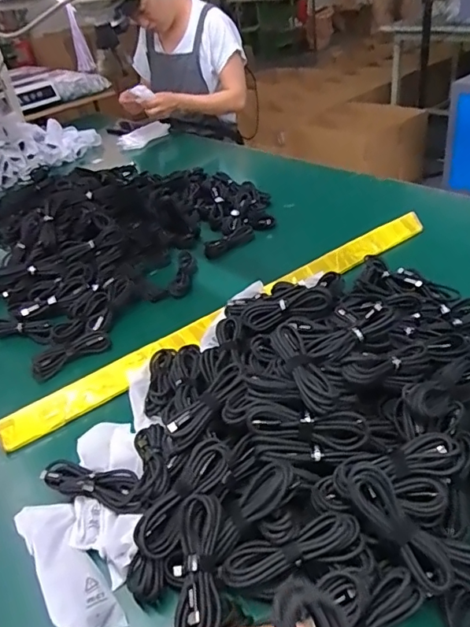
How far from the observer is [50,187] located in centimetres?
99.1

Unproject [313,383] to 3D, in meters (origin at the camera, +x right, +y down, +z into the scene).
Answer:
(0.075, 0.066, 0.468)

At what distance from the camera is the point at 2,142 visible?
1.363 meters

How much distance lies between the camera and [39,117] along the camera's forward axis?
1905 millimetres

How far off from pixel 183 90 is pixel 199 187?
69.2 cm

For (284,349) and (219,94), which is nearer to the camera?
(284,349)

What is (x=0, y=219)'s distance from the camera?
1.128 m

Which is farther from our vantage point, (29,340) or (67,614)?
(29,340)

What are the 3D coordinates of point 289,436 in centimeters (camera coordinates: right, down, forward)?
(5.0, 11.2, 45.2)

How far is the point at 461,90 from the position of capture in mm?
2175

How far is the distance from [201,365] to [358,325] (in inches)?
7.61

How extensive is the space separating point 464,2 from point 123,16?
5.438 ft

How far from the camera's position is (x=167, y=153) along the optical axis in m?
1.607

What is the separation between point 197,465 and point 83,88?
190.3 cm

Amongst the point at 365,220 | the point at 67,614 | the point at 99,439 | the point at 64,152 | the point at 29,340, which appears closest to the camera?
the point at 67,614

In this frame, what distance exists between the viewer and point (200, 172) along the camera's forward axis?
3.849 feet

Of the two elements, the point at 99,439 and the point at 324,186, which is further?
the point at 324,186

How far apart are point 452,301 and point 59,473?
54.7cm

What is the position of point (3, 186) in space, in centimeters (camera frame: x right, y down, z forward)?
(-65.9, -36.4, 139.3)

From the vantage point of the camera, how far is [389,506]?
39.7 centimetres

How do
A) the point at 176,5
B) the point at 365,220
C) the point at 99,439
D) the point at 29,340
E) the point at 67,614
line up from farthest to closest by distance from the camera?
the point at 176,5
the point at 365,220
the point at 29,340
the point at 99,439
the point at 67,614

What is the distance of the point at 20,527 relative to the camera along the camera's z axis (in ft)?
1.609

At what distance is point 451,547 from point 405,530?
1.70 inches
